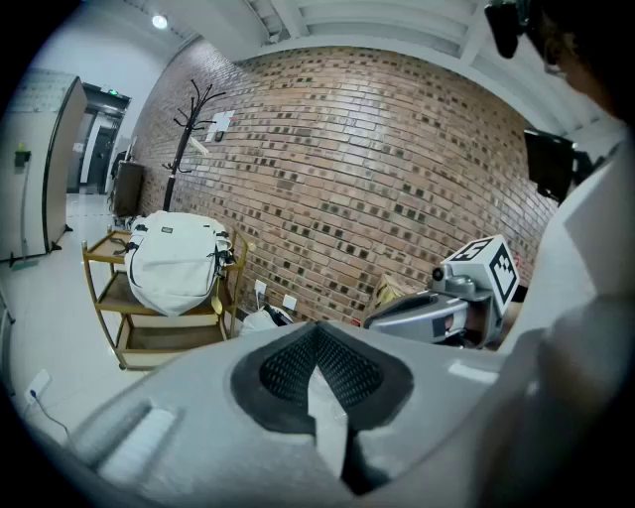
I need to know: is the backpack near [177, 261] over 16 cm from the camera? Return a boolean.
true
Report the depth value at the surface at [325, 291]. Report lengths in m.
Close to 0.896 m.
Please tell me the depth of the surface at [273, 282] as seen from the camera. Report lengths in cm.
Maybe 98.9 cm.
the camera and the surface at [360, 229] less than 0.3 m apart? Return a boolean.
false
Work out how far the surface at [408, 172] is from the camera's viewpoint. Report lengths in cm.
I'd say 68.6 cm.
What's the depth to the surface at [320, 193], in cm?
About 82.9 cm.
